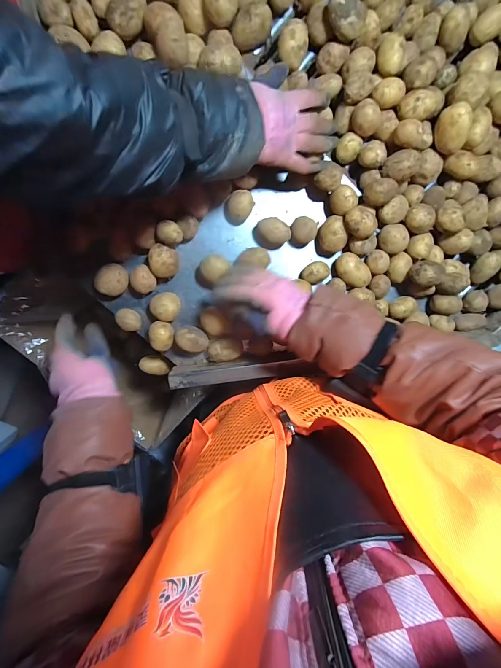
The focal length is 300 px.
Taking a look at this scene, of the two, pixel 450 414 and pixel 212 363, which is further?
pixel 212 363

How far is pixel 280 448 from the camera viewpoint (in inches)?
9.18

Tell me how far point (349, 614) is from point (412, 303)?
0.476 metres

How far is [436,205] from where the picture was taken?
48.0 cm

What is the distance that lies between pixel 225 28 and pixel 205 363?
500 mm

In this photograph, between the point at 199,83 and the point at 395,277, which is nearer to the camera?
the point at 199,83

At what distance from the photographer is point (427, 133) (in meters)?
0.450

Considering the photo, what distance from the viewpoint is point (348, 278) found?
497 mm

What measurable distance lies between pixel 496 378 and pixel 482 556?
0.200 meters

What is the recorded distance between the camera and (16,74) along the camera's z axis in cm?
18.0

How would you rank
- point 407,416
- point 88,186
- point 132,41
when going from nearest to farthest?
1. point 88,186
2. point 407,416
3. point 132,41

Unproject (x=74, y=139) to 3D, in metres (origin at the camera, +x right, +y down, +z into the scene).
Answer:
(-0.127, -0.140, 0.216)

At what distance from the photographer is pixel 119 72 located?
0.230 metres

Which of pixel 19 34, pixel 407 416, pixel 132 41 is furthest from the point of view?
pixel 132 41

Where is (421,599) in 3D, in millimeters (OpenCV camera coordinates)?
(67, 103, 117)

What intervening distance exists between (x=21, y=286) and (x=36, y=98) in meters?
0.474

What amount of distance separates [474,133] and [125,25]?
51.0 cm

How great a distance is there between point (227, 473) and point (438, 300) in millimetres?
469

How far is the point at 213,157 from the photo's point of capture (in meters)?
0.334

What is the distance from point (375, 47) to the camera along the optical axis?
1.404ft

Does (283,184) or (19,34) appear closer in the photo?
(19,34)

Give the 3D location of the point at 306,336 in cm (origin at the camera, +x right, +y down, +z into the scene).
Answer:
(6.9, 0.3, 37.0)

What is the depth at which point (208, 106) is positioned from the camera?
0.991 ft
